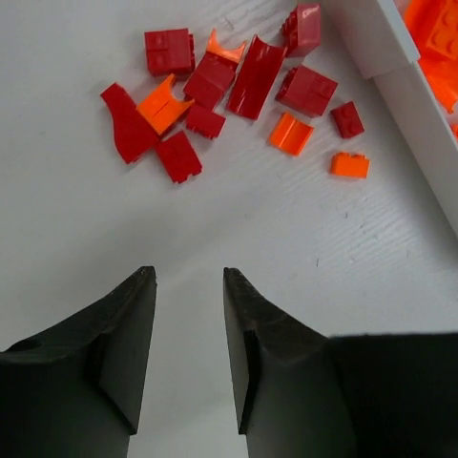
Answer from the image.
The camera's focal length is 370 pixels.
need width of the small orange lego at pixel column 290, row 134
16 mm.

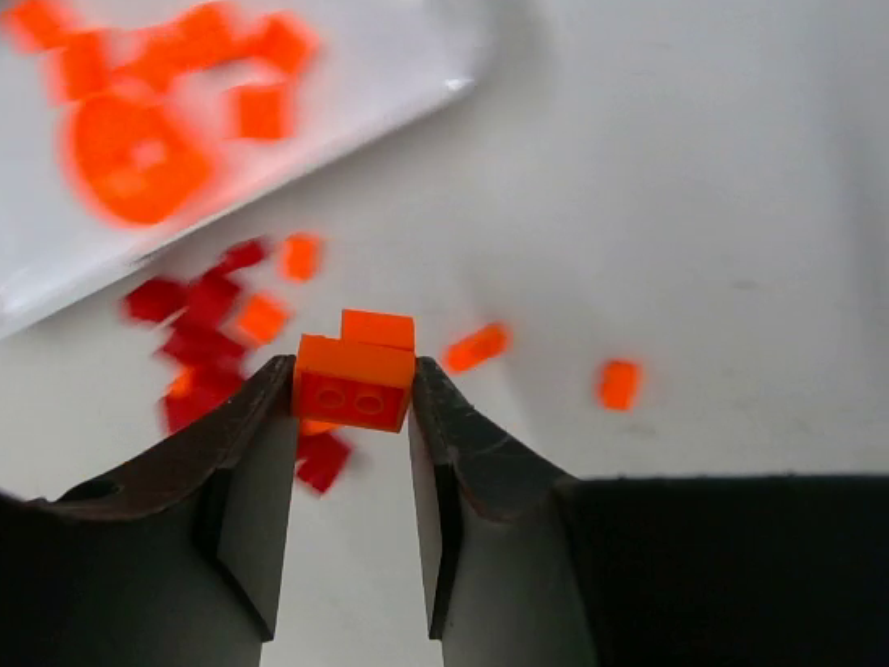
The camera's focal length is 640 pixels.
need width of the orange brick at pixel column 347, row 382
22 mm.

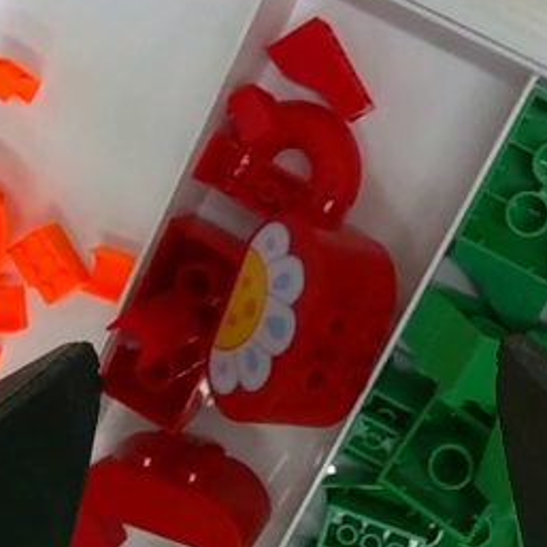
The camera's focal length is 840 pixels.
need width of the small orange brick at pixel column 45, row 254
19 mm.

